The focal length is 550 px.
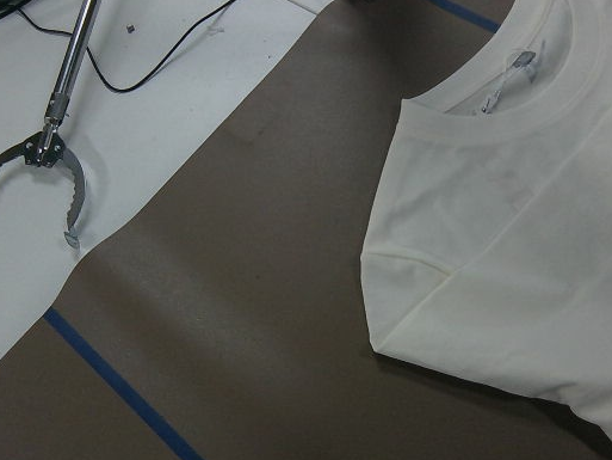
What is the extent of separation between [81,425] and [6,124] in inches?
16.52

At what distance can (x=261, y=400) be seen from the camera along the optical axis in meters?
0.362

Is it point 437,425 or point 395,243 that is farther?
point 395,243

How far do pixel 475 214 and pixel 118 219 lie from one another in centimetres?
35.4

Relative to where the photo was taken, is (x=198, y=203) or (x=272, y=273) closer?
(x=272, y=273)

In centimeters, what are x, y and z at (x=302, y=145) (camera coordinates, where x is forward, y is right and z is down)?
(44.0, -0.3, -6.7)

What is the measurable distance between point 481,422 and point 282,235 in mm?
183

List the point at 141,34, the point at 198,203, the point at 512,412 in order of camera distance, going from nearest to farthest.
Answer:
the point at 512,412 → the point at 198,203 → the point at 141,34

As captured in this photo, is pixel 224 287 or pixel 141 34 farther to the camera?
pixel 141 34

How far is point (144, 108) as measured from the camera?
0.620 metres

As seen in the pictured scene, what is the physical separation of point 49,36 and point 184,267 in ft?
1.480

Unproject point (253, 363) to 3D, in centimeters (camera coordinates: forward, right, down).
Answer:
(37.3, -3.6, 9.1)

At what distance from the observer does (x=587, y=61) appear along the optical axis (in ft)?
1.399

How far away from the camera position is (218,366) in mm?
377

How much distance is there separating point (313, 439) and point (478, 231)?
178 mm

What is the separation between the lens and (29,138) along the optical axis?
599 mm

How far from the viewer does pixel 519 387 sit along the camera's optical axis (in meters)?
0.329

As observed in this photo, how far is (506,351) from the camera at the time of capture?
0.343 meters

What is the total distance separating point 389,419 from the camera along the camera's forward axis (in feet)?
1.133

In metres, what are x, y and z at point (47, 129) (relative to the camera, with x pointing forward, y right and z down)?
(0.593, -0.278, -0.108)

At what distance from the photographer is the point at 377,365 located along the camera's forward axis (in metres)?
0.361

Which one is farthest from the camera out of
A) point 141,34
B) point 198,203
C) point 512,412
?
point 141,34

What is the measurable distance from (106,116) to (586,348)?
0.526 metres
